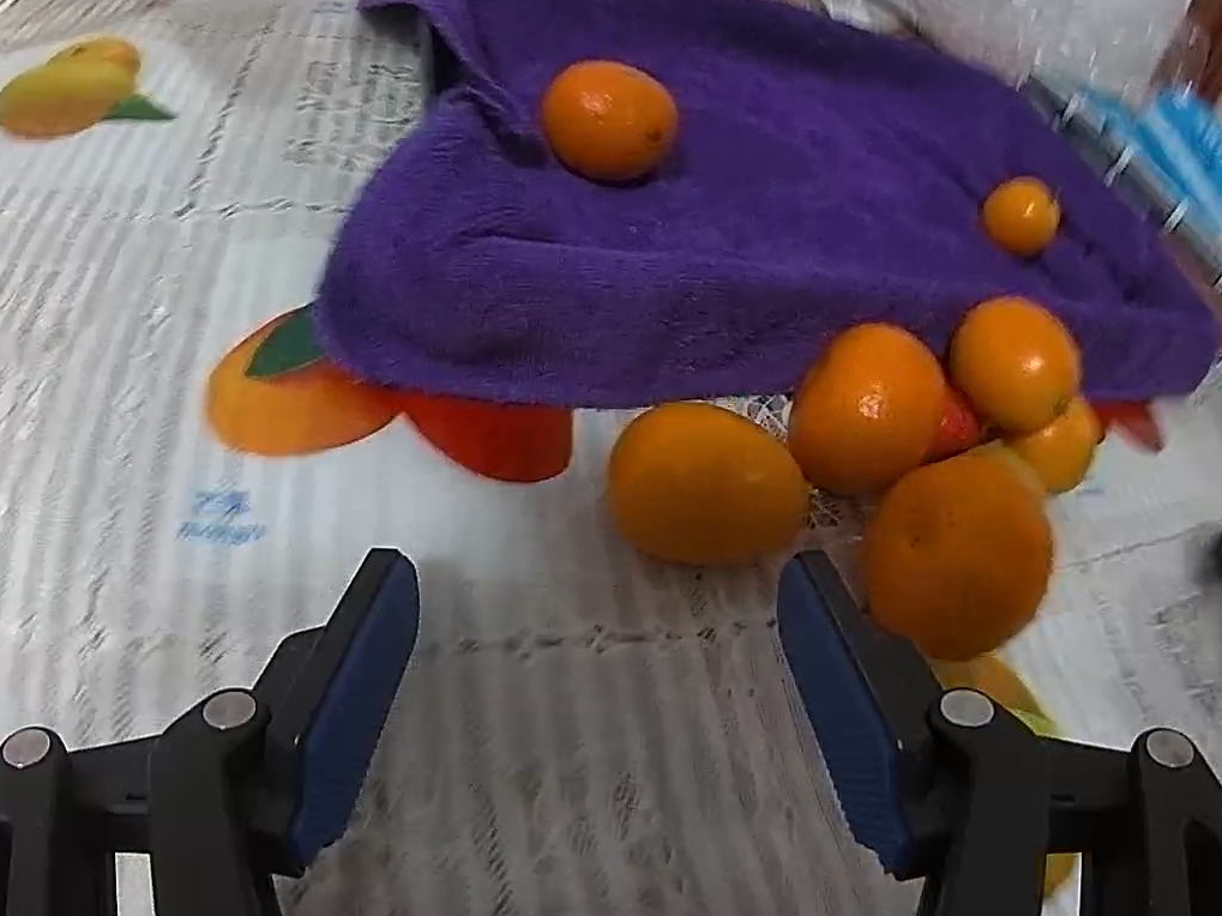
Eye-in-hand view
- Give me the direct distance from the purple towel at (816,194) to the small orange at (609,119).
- 9.1 cm
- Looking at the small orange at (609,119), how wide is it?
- 4.1 cm
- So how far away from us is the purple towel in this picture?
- 25.6 cm
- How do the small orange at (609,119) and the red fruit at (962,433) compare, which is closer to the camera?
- the red fruit
